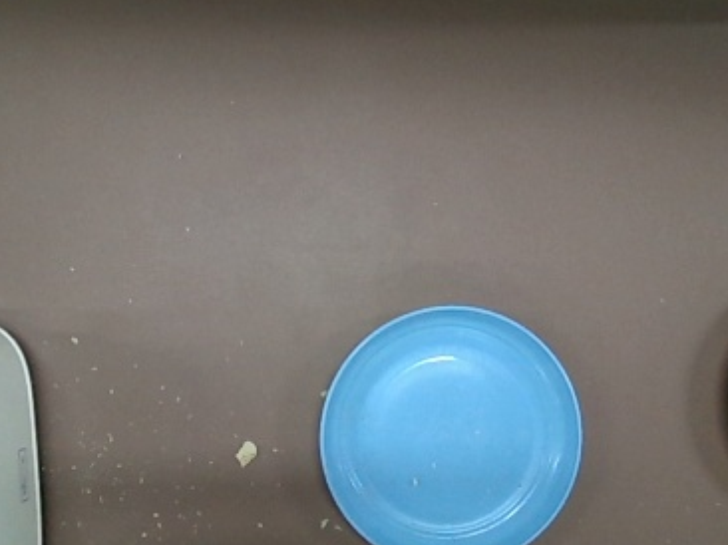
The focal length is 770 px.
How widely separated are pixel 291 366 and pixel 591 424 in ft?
0.790

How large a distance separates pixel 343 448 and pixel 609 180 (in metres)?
0.299

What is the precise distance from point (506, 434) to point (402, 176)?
21.6cm

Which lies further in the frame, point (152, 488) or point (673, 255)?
point (673, 255)

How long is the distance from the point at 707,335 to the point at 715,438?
8.2 centimetres

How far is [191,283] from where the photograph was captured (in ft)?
1.940

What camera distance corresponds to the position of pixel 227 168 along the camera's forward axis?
0.600 m

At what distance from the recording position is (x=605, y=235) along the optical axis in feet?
2.037

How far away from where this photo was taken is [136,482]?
576 millimetres

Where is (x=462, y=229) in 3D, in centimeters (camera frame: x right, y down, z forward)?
(7.7, -3.3, 61.2)

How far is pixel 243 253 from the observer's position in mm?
596

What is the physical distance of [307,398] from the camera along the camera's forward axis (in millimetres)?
592

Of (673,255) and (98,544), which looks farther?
(673,255)

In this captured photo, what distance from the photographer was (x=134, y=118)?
1.958 ft

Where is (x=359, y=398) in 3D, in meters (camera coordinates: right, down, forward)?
(-0.004, 0.097, 0.586)

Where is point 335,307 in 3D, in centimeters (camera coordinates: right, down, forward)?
(-2.3, 2.8, 59.9)

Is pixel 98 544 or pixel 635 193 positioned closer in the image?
pixel 98 544

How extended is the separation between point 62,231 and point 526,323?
36.7 centimetres

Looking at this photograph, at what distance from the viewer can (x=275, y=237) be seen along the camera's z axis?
59.9 centimetres

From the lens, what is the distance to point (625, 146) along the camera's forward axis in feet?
2.059

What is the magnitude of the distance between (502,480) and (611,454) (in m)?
0.092
